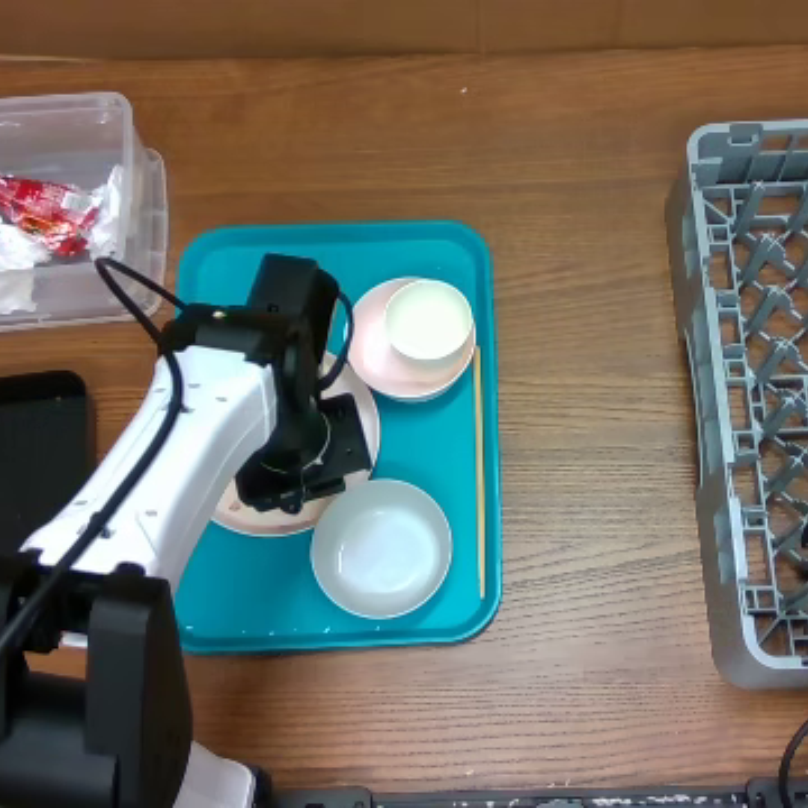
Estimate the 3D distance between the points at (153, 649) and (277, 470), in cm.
31.3
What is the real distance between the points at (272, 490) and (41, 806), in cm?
33.5
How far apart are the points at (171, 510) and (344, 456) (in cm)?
28.5
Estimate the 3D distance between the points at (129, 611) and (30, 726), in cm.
7.8
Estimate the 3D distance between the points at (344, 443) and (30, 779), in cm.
36.7
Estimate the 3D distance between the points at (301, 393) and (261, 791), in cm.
27.8
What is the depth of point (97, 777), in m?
0.442
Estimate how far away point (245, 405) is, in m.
0.570
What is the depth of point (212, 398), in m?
0.553
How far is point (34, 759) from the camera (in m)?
0.444
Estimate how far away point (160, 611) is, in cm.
43.7
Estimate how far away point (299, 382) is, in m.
0.628
